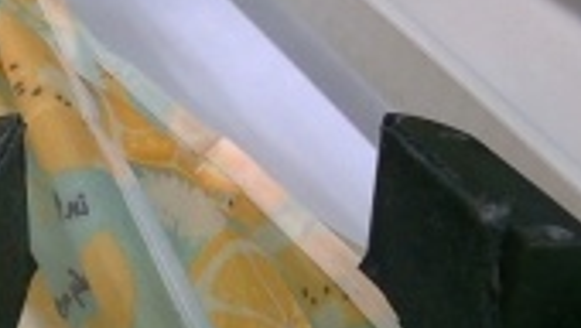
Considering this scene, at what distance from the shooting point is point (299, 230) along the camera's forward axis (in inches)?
6.66

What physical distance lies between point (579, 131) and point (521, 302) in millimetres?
155

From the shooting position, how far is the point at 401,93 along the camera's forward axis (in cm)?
21.3

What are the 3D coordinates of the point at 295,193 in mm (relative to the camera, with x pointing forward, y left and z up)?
(212, -1, -8)

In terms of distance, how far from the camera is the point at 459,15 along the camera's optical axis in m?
0.24

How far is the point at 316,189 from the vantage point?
0.696 ft

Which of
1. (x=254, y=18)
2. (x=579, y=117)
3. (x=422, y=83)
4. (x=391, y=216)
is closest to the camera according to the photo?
(x=391, y=216)

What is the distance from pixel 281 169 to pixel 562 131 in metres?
0.08

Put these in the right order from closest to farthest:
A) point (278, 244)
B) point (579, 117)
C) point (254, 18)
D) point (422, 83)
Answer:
point (278, 244) → point (422, 83) → point (579, 117) → point (254, 18)

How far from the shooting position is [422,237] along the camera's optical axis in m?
0.09

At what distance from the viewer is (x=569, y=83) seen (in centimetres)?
22.8

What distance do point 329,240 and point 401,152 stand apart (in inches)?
2.92

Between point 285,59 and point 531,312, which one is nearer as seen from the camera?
point 531,312

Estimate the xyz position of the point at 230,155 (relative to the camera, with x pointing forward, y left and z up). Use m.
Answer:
(0.181, 0.015, 0.002)

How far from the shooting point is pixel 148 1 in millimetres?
253

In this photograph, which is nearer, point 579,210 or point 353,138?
point 579,210

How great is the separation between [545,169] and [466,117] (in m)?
0.02

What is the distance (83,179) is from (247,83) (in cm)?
11.6

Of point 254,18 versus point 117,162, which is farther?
point 254,18

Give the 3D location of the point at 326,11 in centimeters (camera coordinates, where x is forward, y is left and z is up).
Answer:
(22.2, -1.0, 4.5)

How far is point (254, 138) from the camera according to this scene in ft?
0.73

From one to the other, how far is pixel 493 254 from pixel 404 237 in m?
0.02

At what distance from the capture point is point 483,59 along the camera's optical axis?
0.23 meters
